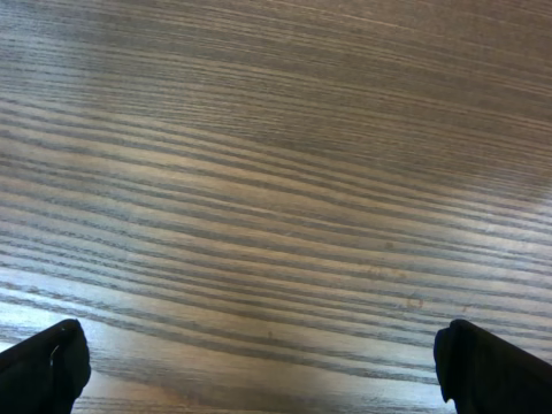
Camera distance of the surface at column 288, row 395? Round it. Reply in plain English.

I'd estimate 21 cm.

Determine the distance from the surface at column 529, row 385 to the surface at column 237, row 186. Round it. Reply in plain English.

They're about 15 cm apart.

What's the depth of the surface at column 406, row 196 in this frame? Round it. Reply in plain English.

The surface at column 406, row 196 sits about 21 cm away.

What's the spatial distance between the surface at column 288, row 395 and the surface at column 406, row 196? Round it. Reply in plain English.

Roughly 13 cm in a straight line.

